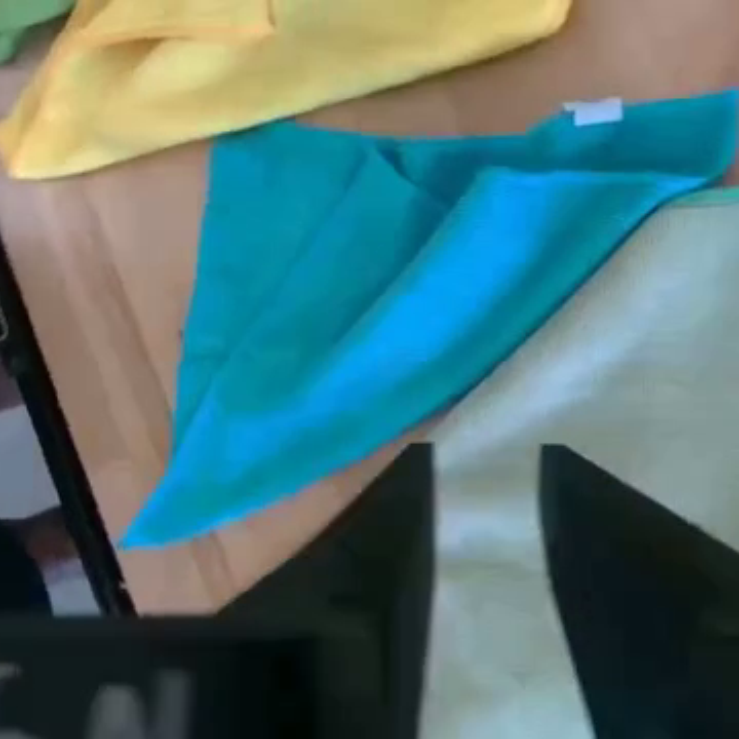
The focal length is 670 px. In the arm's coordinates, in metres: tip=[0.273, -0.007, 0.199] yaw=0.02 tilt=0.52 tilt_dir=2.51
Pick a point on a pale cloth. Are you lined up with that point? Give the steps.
Pale cloth: at (696, 411)
Going straight down, the gripper lands at: (646, 390)
Gap right in the image ≈ 0.022 m
Gap up in the image ≈ -0.008 m
Image right, in the arm's axes = (cos(yaw), sin(yaw)) = (cos(0.02), sin(0.02)) = (1.000, 0.020)
Image up, in the arm's axes = (-sin(yaw), cos(yaw)) = (-0.020, 1.000)
Move = gap right * image right + gap up * image up = 0.022 * (1.000, 0.020) + (-0.008) * (-0.020, 1.000) = (0.022, -0.008) m
New position = tip + move = (0.273, -0.007) + (0.022, -0.008) = (0.295, -0.015) m
Length of the move = sqrt(0.022^2 + (-0.008)^2) = 0.023 m
Lined up (within 0.02 m)? 0.023 >= 0.02, so no
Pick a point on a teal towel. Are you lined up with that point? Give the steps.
Teal towel: at (384, 308)
Going straight down, the gripper lands at: (646, 390)
Gap right in the image ≈ -0.114 m
Gap up in the image ≈ 0.036 m
Image right, in the arm's axes = (cos(yaw), sin(yaw)) = (cos(0.02), sin(0.02)) = (1.000, 0.020)
Image up, in the arm's axes = (-sin(yaw), cos(yaw)) = (-0.020, 1.000)
Move = gap right * image right + gap up * image up = -0.114 * (1.000, 0.020) + 0.036 * (-0.020, 1.000) = (-0.115, 0.034) m
New position = tip + move = (0.273, -0.007) + (-0.115, 0.034) = (0.158, 0.027) m
Length of the move = sqrt((-0.115)^2 + 0.034^2) = 0.120 m
Lined up (within 0.02 m)? 0.120 >= 0.02, so no
